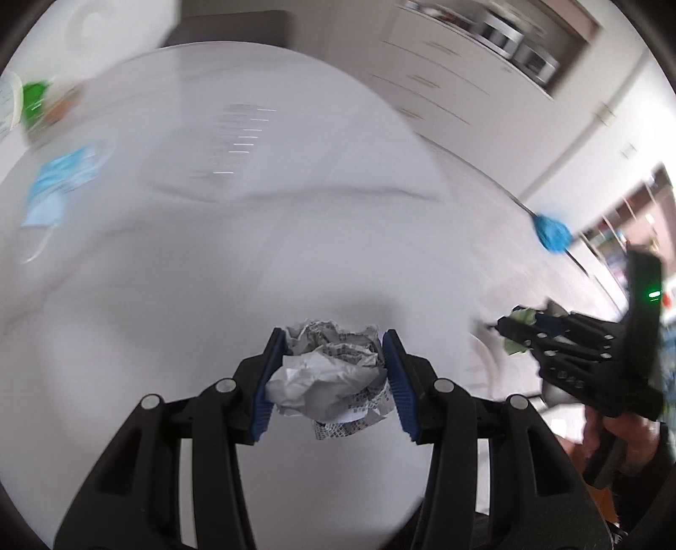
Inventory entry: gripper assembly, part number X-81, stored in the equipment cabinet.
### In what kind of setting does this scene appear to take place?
Indoors, in a room with cabinets

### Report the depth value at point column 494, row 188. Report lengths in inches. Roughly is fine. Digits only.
70

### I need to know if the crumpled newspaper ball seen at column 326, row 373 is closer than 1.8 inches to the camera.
no

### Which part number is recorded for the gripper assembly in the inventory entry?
X-81

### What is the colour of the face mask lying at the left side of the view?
Light blue

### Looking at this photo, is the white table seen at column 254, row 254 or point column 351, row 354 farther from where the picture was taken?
white table seen at column 254, row 254

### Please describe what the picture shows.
A black gripper holds a crumpled piece of printed paper above a pale, rounded table, while a person's hand holds another black gripper device at the right.

